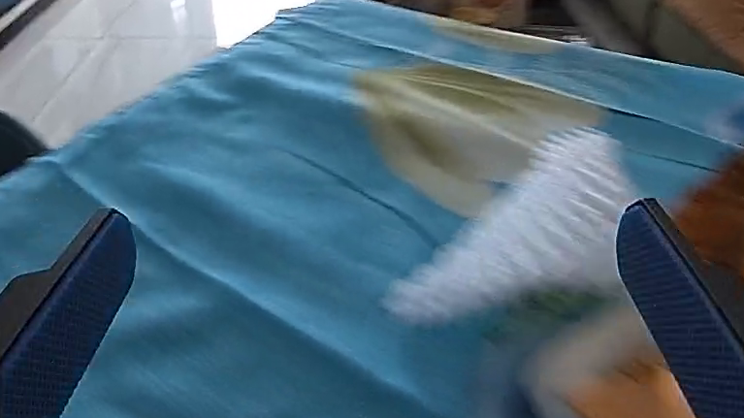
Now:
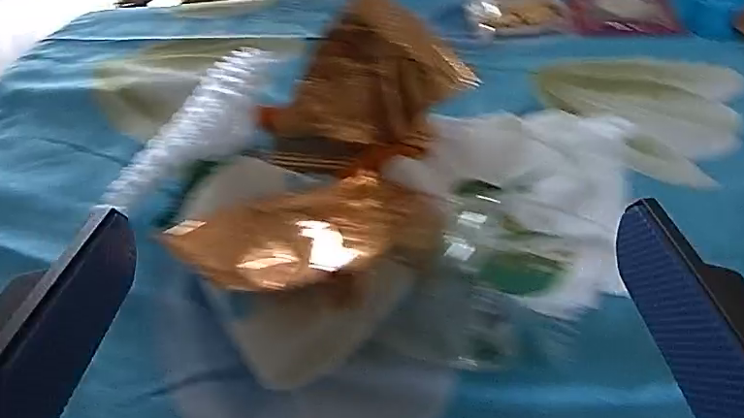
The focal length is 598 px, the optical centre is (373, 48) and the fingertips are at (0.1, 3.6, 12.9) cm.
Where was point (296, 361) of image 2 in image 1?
out of view
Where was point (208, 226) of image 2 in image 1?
[618, 394]
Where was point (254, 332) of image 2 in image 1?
out of view
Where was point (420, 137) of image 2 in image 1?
out of view
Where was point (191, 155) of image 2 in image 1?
[566, 274]
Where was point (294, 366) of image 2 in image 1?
out of view
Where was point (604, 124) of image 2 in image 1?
out of view
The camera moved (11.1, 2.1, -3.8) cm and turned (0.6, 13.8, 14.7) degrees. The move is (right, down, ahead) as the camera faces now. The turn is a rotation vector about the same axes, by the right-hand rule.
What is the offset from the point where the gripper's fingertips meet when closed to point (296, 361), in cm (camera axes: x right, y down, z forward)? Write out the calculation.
In image 1: out of view, so can't triangulate
Depth by eye ≈ 16.8 cm
Right of the camera ≈ -2.4 cm
Down from the camera ≈ 9.8 cm
From the fingertips = (right, down, depth) - fingertips = (-2.4, 9.8, 16.8) - (0.1, 3.6, 12.9) = (-2.5, 6.2, 3.9) cm
Would closing now pinch that exact spot? no
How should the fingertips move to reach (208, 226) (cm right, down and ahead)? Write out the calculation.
In image 1: (618, 394)
Lens distortion: too large to triangulate
Depth by eye ≈ 18.8 cm
Right of the camera ≈ -5.5 cm
Down from the camera ≈ 5.9 cm
From the fingertips = (right, down, depth) - fingertips = (-5.5, 5.9, 18.8) - (0.1, 3.6, 12.9) = (-5.6, 2.3, 5.9) cm
Would closing now pinch that exact spot? no
